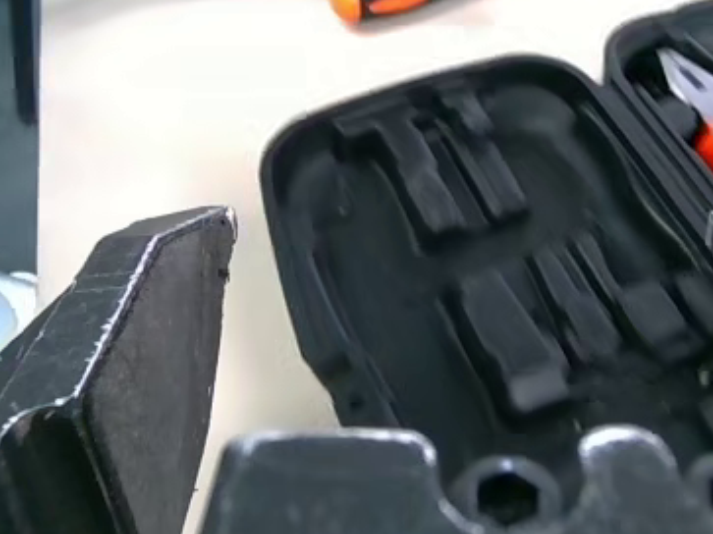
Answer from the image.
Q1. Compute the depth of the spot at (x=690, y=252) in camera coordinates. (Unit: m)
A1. 0.261 m

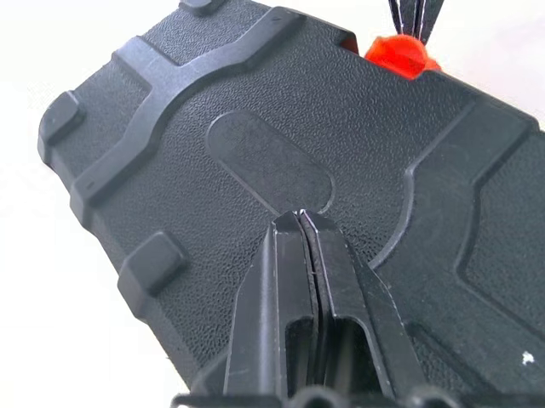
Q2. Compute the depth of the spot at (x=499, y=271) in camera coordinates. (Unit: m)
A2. 0.091 m

